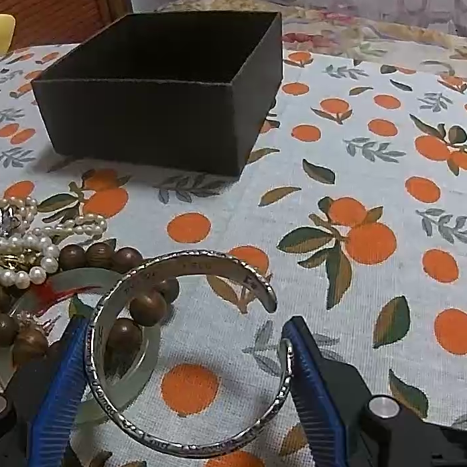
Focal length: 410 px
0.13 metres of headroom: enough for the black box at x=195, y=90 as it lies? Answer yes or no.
Yes
